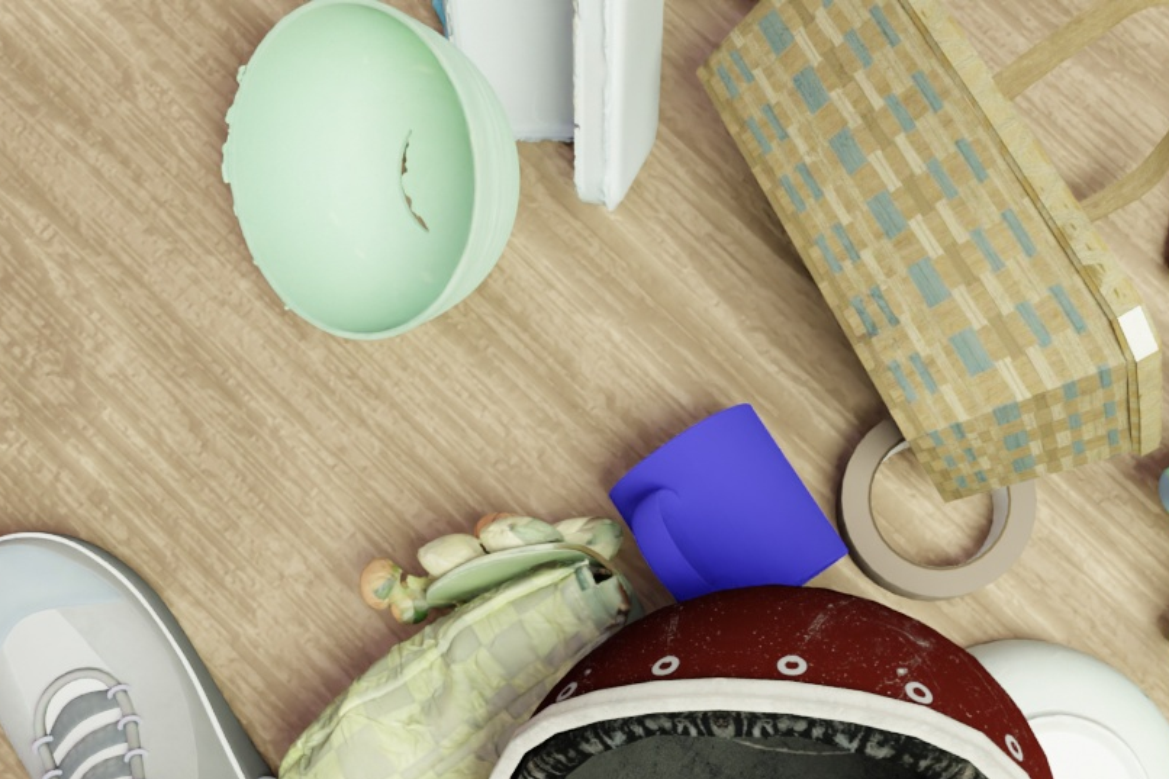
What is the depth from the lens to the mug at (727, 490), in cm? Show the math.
Opposite edges: (694, 424), (804, 585)
True span across the line of sight ≈ 8.9 cm
Span in the image = sqrt((804 - 694)^2 + (585 - 424)^2) = 195 px
Focal length ≈ 1330 px
Depth = focal length * true span / span in the image = 1330 * 8.9 / 195 = 60.7 cm
